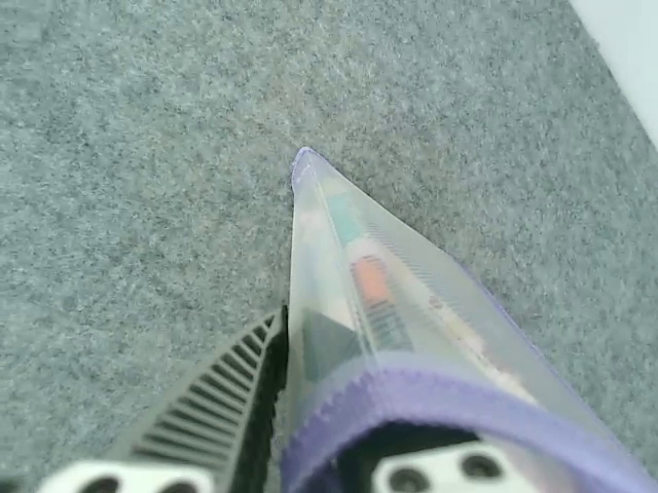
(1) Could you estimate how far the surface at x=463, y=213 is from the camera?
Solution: around 31.5 centimetres
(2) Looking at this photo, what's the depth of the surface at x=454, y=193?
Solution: around 31.3 centimetres
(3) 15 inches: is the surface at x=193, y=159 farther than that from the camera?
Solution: nope
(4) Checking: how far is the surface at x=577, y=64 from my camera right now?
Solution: around 35.4 centimetres
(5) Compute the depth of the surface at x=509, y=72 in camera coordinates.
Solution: around 33.0 centimetres
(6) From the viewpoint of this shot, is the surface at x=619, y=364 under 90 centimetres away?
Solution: yep
